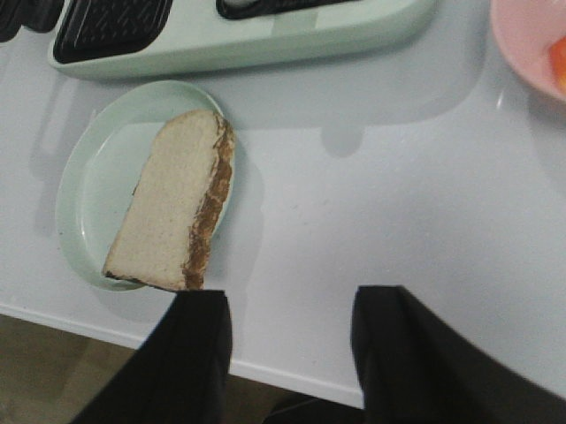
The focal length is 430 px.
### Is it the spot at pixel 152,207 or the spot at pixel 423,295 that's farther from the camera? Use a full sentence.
Of the spot at pixel 152,207 and the spot at pixel 423,295, the one sitting further away is the spot at pixel 152,207.

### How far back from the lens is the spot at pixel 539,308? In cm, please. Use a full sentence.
In this image, the depth of the spot at pixel 539,308 is roughly 22.8 cm.

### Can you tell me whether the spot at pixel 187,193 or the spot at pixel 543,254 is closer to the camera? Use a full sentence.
From the camera's viewpoint, the closer of the spot at pixel 187,193 and the spot at pixel 543,254 is the spot at pixel 543,254.

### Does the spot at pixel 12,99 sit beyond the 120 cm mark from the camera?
nope

